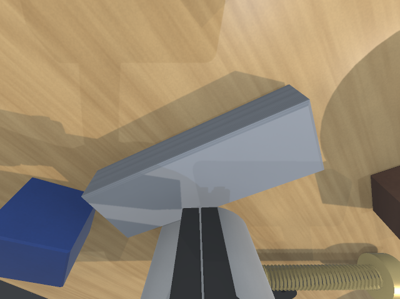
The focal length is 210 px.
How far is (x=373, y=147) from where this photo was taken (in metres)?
0.107

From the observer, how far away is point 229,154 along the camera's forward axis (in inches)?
3.21

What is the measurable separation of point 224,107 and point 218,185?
0.035 meters

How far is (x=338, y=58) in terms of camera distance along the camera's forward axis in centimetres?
8.3

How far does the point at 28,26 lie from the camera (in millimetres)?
75

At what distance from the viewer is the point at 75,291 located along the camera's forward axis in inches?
7.19

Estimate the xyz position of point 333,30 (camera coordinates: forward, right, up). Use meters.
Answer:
(0.078, 0.050, 0.045)

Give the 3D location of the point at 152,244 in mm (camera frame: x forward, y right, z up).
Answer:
(148, -34, -67)

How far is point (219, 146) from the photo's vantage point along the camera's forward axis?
7.9cm

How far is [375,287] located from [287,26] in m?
0.176

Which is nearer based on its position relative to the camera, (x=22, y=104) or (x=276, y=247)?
(x=22, y=104)

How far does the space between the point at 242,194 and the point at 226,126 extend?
0.032 metres

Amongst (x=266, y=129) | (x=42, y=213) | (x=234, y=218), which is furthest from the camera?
(x=234, y=218)

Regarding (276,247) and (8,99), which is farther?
(276,247)

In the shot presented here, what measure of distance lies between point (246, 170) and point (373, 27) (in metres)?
0.071

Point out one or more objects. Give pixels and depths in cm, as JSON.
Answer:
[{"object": "cube", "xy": [43, 232], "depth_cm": 9.3}, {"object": "block", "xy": [210, 164], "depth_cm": 8.4}, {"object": "bolt", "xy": [341, 276], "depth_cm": 14.3}]

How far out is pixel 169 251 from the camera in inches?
4.18

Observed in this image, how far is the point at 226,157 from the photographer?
0.270 ft
